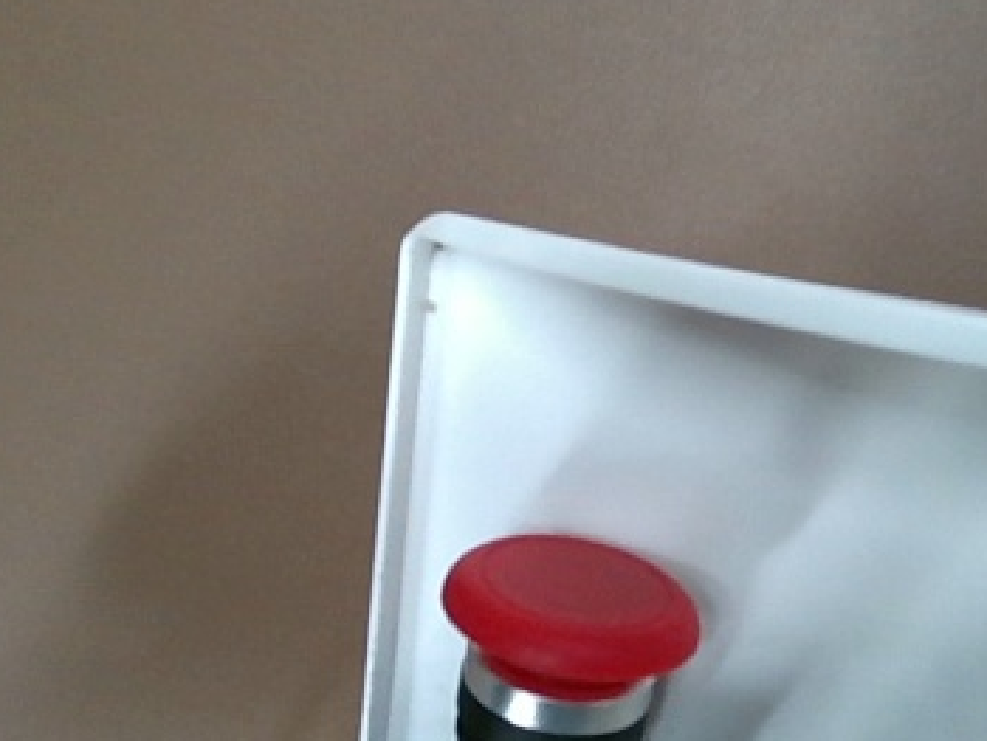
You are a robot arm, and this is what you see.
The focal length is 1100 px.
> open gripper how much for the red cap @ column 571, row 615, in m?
Around 0.038 meters
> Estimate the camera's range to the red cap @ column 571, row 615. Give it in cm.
Around 16.4 centimeters
